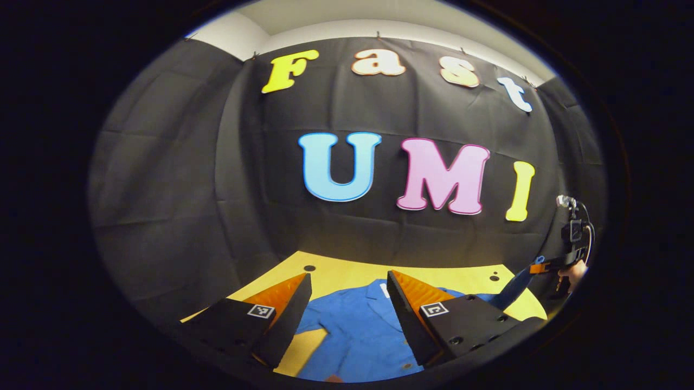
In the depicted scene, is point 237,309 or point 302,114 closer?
point 237,309

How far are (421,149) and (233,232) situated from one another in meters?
0.944

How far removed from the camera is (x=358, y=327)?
1.180ft

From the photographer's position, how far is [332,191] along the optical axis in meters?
0.700

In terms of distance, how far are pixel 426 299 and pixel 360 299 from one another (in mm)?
516

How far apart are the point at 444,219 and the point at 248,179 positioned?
3.014ft

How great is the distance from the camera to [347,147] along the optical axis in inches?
25.21

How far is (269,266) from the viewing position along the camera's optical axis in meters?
0.854

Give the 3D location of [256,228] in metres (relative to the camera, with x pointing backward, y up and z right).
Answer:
(-0.816, -0.173, -0.481)

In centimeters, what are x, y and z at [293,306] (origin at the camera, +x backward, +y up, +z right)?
(-9.1, -8.2, -3.6)

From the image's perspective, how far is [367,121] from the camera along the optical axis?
1.949 feet

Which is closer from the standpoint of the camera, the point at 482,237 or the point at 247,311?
the point at 247,311

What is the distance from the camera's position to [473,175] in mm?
507

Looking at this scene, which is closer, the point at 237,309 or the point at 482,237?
the point at 237,309

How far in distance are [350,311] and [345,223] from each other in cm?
40.1

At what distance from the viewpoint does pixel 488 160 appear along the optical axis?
472mm

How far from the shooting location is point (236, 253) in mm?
729

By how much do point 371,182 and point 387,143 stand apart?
0.582 feet

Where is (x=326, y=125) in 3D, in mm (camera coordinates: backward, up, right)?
(-634, 337, -85)

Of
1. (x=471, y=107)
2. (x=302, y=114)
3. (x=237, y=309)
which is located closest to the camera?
(x=237, y=309)

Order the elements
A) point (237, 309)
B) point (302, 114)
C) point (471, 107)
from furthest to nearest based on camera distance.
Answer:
point (302, 114), point (471, 107), point (237, 309)

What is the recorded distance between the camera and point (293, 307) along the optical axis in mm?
91

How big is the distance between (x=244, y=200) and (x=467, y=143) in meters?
1.025
